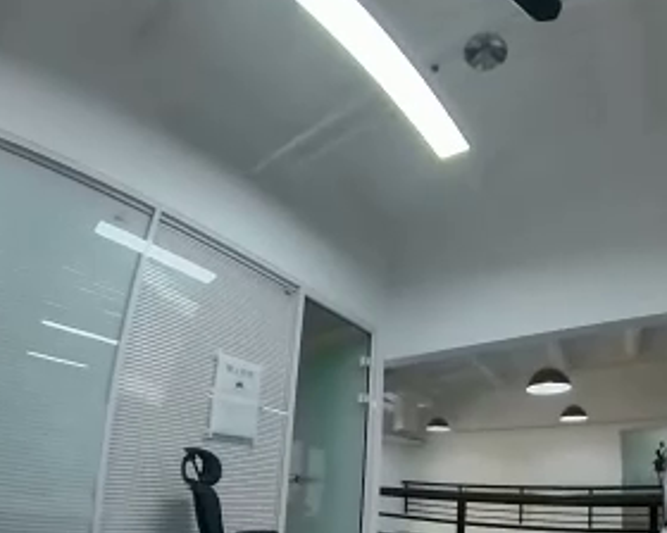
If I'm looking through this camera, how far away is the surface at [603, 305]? 2.16 m
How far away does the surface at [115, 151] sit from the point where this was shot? 1.89 m
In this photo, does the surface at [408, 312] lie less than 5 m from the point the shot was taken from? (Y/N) Y
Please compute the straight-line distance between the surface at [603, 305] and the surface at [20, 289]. 3.29 m
